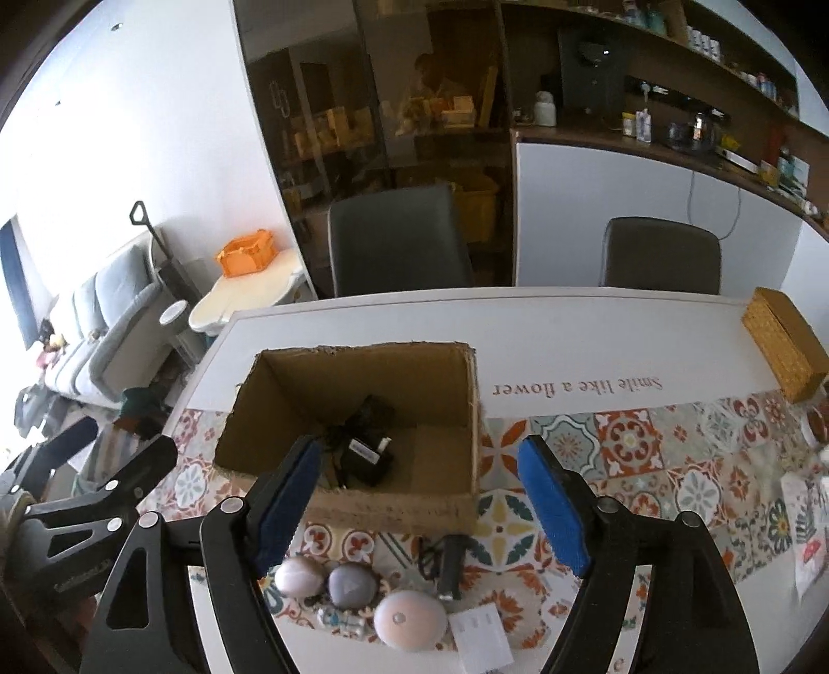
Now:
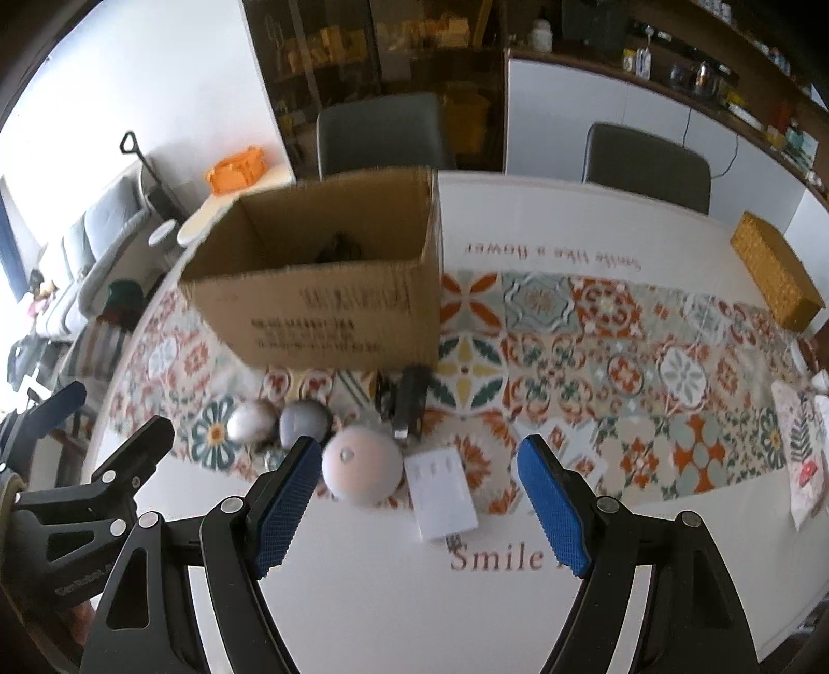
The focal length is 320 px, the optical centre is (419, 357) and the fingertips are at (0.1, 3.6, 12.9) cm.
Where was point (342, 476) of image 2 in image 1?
[396, 634]
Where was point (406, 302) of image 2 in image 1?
[455, 513]
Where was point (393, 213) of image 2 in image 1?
[428, 383]
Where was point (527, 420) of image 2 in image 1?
[556, 569]
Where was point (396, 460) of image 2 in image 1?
[442, 617]
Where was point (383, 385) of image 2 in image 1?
[424, 548]
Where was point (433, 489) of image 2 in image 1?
[475, 637]
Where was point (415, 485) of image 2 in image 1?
[459, 635]
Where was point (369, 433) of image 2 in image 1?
[416, 597]
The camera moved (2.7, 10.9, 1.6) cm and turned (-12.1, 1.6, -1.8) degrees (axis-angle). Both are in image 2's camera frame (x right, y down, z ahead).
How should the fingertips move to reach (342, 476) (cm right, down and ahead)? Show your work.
Match in image 1: (396, 634)
Lens distortion: too large to triangulate
Estimated depth ~ 24.6 cm
Right of the camera ~ -6.3 cm
Down from the camera ~ 9.9 cm
Offset = (right, down, depth) - fingertips = (-6.3, 9.9, 24.6) - (0.1, 3.6, 12.9) = (-6.4, 6.3, 11.7) cm
If I closed now, would that point be between the fingertips? no
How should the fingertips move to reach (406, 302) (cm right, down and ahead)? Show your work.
Match in image 1: (455, 513)
Lens distortion: too large to triangulate
Estimated depth ~ 22.4 cm
Right of the camera = (x - centre x) * depth / focal length = (406 - 419) * 22.4 / 320 = -0.9 cm
Down from the camera = (y - centre y) * depth / focal length = (302 - 357) * 22.4 / 320 = -3.9 cm
Offset = (right, down, depth) - fingertips = (-0.9, -3.9, 22.4) - (0.1, 3.6, 12.9) = (-1.0, -7.5, 9.5) cm
If I closed now, would that point be between the fingertips? no
